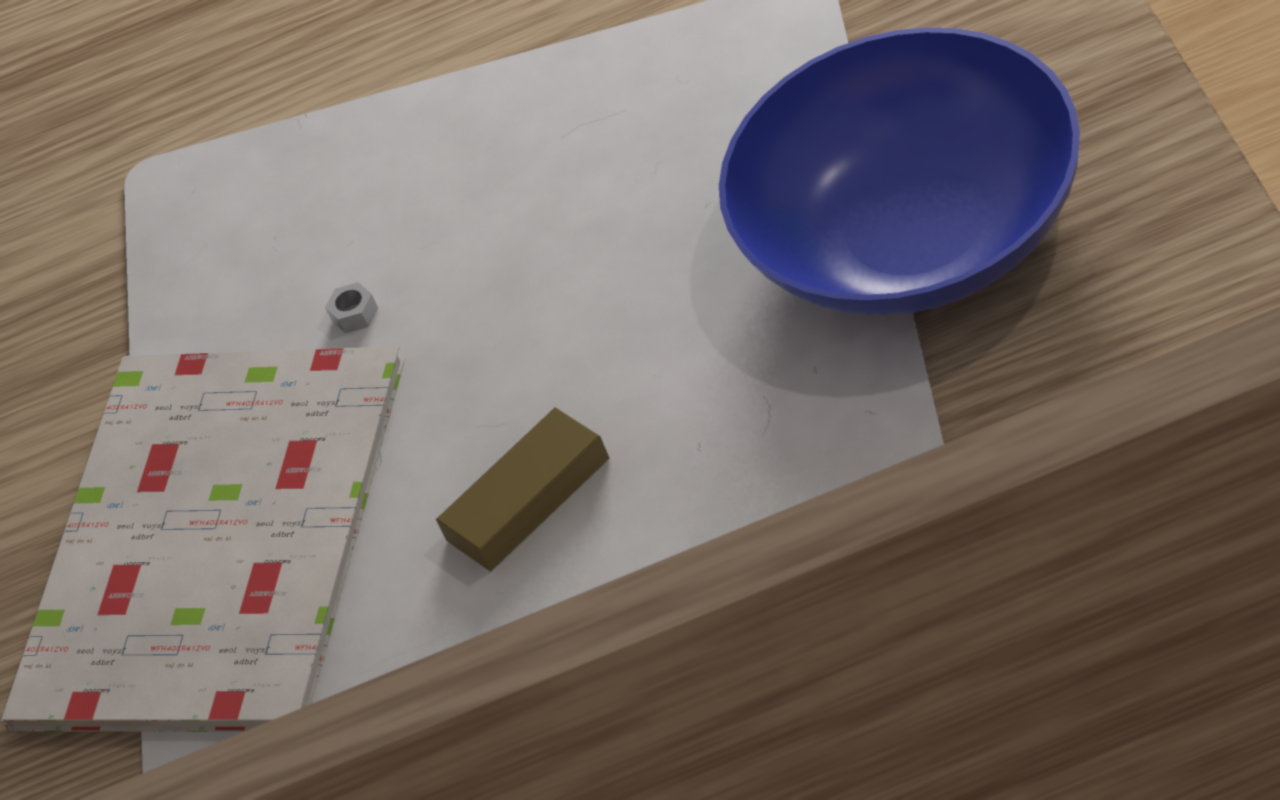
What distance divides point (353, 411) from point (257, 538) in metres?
0.07

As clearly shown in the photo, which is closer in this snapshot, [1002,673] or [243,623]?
[1002,673]

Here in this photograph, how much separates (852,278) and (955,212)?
55 mm

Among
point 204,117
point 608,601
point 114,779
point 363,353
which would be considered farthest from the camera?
point 204,117

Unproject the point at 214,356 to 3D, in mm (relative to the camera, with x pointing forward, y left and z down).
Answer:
(1575, 192, -20)

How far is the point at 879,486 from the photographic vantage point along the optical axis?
32.34 inches

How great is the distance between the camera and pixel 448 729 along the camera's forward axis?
2.668 feet

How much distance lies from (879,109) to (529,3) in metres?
0.22

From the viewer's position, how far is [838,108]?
1555 millimetres

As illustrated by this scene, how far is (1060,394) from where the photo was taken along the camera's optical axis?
1.45 meters

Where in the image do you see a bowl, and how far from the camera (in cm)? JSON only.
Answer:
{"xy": [901, 170], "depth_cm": 154.5}

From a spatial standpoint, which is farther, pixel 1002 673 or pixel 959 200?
pixel 959 200

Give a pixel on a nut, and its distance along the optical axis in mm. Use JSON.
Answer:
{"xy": [350, 299], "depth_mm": 1583}

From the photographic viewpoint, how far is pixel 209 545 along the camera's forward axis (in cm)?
150.3

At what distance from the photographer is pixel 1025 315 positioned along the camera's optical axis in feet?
4.87

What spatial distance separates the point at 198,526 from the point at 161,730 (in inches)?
3.96

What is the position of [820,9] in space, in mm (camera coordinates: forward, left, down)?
(1630, -84, -182)

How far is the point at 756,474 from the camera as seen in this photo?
1.46 meters

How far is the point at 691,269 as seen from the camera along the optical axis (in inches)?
60.86
